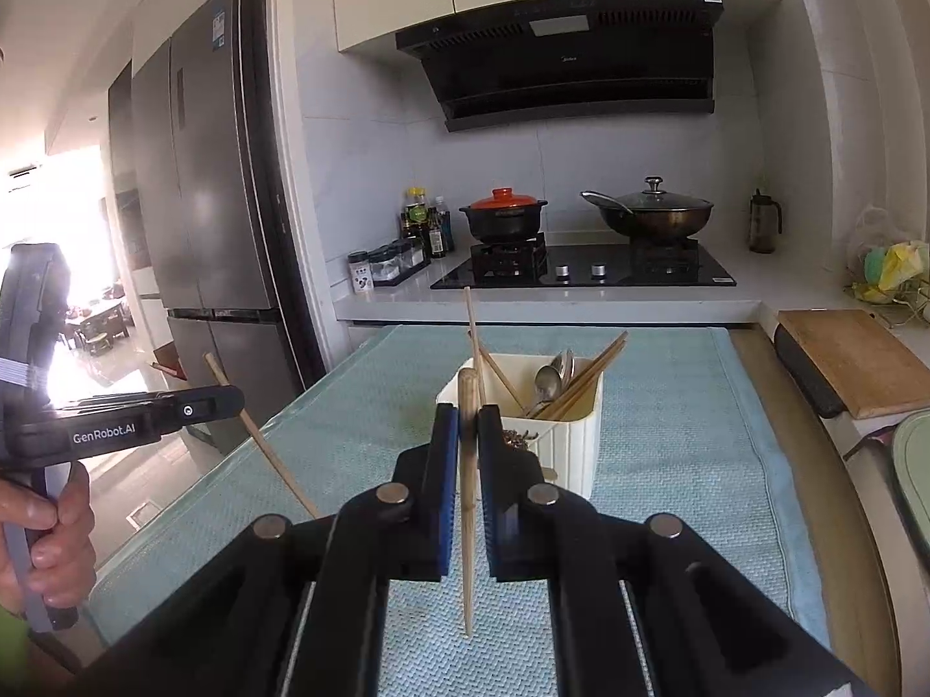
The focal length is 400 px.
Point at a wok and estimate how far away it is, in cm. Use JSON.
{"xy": [650, 211], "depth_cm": 83.3}
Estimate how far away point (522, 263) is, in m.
1.07
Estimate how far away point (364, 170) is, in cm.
114.4
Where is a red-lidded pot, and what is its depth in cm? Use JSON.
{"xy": [502, 214], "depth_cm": 103.0}
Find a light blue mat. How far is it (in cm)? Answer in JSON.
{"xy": [679, 444], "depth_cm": 43.3}
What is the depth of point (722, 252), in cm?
100.6
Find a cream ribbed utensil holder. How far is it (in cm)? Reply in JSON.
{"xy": [569, 444], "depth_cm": 34.1}
